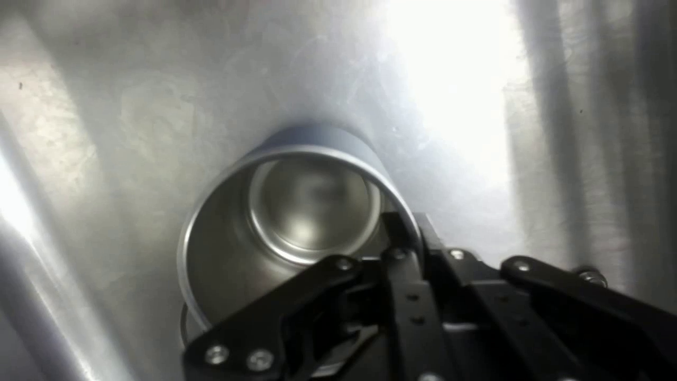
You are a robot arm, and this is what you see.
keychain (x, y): not in frame
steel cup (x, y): (222, 248)
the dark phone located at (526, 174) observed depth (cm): not in this picture
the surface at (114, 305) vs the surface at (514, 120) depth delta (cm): 3.6
